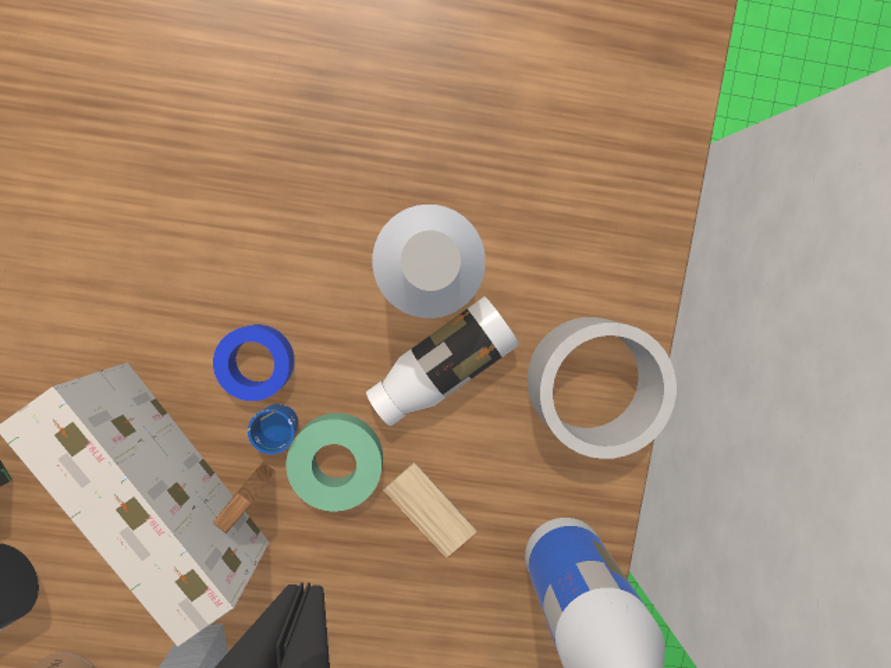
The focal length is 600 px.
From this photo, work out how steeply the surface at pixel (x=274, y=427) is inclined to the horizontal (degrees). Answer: 0 degrees
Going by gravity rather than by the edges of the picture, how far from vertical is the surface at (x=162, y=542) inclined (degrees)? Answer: 90 degrees
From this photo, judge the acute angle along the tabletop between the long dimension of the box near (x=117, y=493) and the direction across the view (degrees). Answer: 55 degrees
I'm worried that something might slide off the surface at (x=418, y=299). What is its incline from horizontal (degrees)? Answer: 55 degrees
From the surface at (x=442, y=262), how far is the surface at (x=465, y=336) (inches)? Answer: 4.4 inches
